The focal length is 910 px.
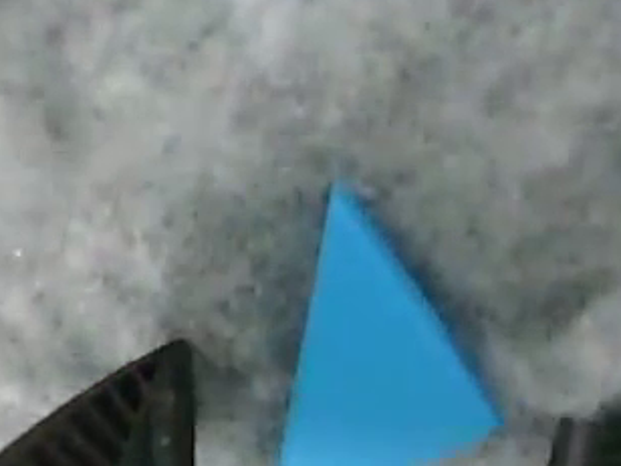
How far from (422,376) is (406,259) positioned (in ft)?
0.045

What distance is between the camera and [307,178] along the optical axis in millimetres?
105

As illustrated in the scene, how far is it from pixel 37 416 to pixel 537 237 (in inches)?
2.69

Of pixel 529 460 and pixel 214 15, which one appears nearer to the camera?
pixel 214 15

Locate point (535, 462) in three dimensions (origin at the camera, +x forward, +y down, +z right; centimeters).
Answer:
(12.5, 3.1, 3.0)

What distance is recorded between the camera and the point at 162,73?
3.86 inches

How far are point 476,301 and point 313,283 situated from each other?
2.0cm

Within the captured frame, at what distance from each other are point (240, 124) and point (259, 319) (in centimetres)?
2.6

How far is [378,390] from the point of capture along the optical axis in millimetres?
107

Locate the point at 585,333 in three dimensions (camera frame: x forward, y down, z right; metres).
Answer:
(0.115, 0.012, 0.033)

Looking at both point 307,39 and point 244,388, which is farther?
point 244,388

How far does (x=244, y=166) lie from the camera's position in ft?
0.341

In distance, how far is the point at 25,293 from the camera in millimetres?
112

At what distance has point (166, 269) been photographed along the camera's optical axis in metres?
0.110

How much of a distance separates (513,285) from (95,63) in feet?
0.181

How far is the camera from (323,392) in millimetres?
108

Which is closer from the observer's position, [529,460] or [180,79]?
[180,79]

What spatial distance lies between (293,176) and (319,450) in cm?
3.4

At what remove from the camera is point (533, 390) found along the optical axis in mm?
119

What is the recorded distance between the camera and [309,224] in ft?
0.353

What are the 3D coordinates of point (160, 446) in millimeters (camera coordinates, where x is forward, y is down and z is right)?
(109, 26, -18)
